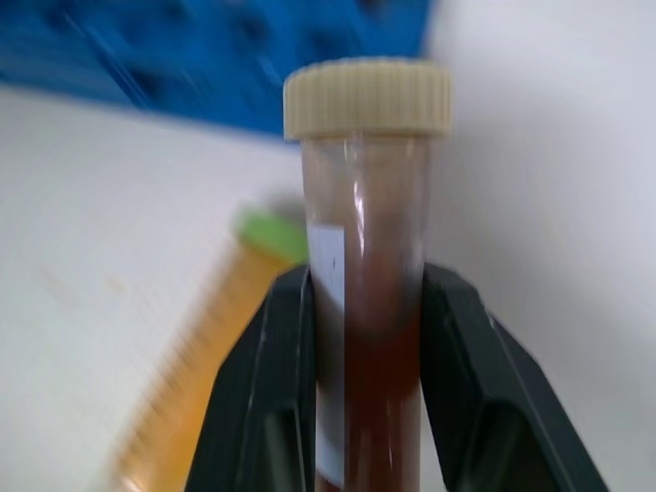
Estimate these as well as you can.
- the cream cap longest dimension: 0.032 m.
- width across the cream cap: 0.012 m.
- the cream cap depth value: 0.070 m.
